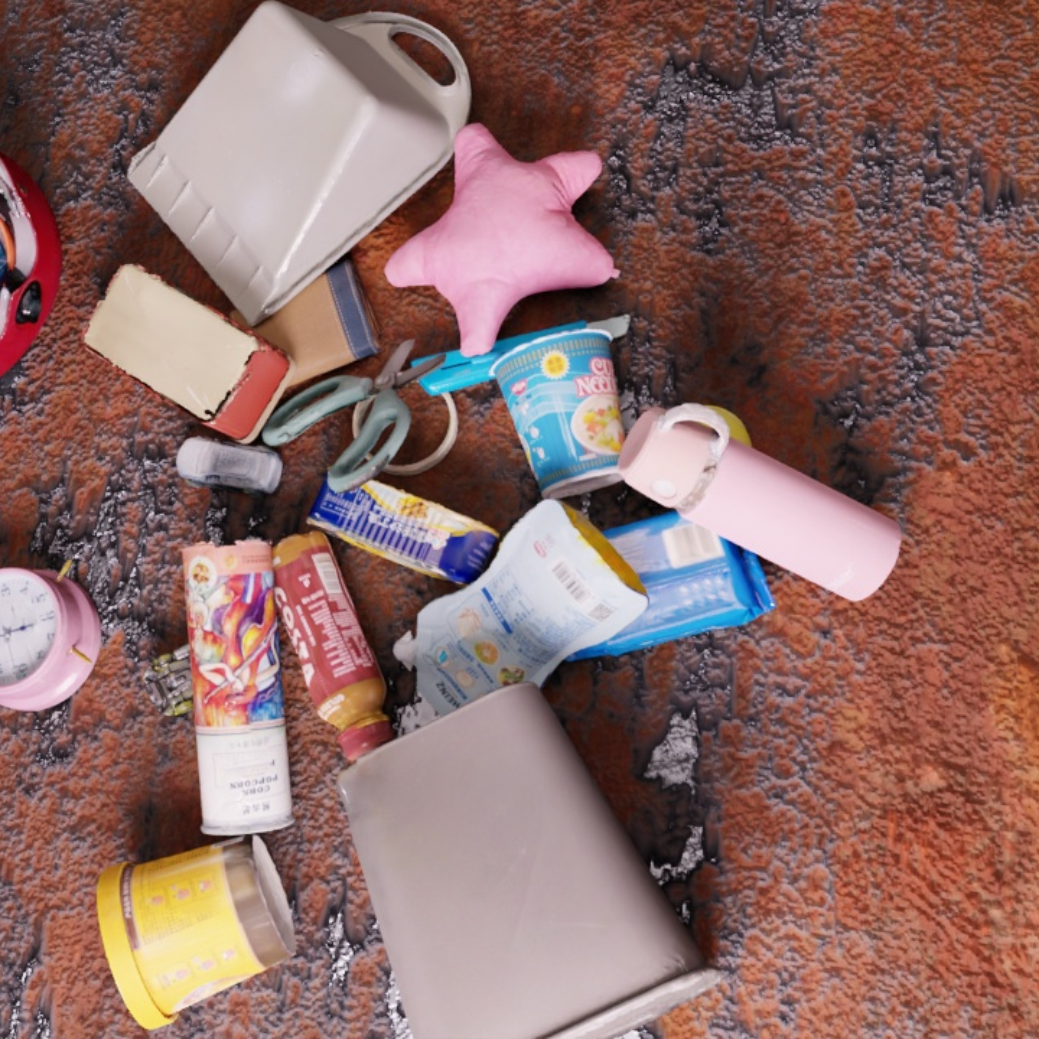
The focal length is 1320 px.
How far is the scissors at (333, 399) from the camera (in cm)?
103.1
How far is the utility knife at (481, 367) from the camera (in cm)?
105.9
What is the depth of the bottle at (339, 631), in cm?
101.8
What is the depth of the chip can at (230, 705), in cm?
99.7
